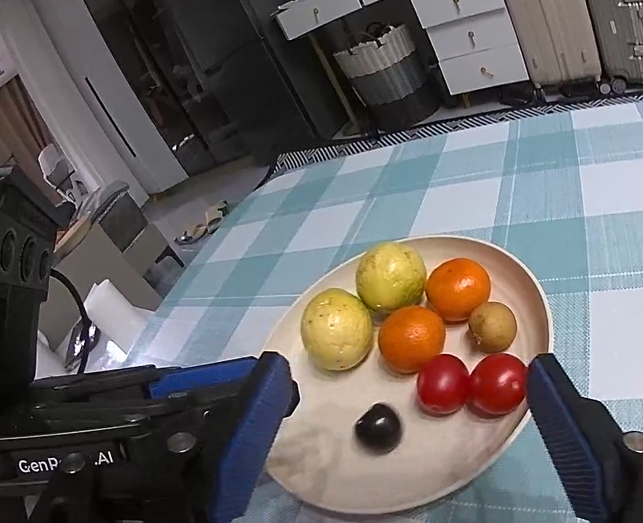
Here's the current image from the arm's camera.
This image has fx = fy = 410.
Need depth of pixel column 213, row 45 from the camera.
approx. 71.5 inches
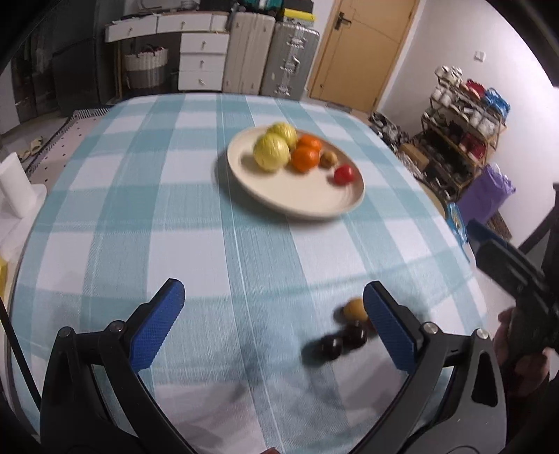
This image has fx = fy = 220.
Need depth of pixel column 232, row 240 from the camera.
approx. 8.3 inches
